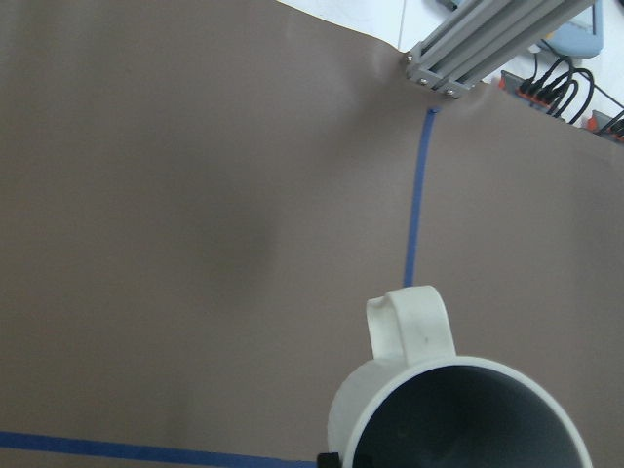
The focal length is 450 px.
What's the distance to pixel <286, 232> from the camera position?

38.6 cm

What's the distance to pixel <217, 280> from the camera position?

36.3 cm

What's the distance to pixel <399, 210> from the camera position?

42.1 cm

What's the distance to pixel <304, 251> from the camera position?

38.8 cm

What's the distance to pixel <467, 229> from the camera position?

44.0 cm

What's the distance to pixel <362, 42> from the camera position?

43.9 cm

